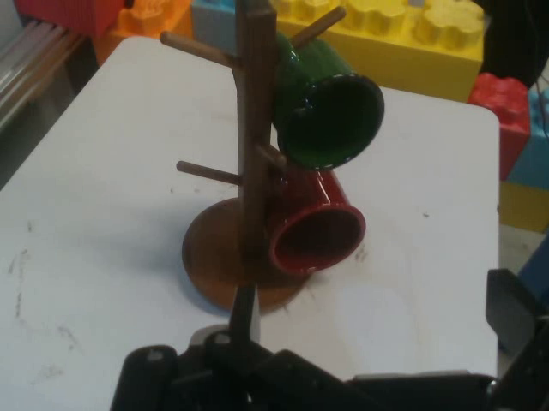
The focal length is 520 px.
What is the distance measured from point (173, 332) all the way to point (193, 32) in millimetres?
776

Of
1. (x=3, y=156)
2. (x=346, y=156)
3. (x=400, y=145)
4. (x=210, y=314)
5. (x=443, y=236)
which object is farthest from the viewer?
(x=3, y=156)

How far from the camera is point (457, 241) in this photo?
0.603 m

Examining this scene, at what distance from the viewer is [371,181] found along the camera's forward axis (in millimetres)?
656

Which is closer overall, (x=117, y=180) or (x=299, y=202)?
(x=299, y=202)

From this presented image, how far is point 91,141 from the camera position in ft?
2.212

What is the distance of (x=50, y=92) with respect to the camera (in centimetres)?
102.9

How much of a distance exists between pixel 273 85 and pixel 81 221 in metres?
0.321

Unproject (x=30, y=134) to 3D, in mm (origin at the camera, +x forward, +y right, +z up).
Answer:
(1021, -477, 136)

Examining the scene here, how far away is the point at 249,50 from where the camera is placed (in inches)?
14.06

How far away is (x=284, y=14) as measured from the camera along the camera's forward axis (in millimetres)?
1055

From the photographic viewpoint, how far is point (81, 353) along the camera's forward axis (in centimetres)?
49.9

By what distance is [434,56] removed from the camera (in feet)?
3.325

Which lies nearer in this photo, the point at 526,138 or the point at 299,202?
the point at 299,202

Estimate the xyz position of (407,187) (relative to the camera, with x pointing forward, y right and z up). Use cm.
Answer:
(65.2, 16.5, 2.1)

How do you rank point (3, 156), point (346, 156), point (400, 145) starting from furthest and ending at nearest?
point (3, 156), point (400, 145), point (346, 156)

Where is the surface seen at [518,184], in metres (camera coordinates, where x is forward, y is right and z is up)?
(1.203, 0.558, 0.046)

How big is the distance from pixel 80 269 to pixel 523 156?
3.170 ft

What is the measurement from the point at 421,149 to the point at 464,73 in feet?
1.356

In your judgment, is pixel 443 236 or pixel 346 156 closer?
pixel 346 156

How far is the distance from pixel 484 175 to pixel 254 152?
375 mm

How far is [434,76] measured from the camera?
3.426 ft

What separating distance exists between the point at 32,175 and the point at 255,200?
31.9 centimetres
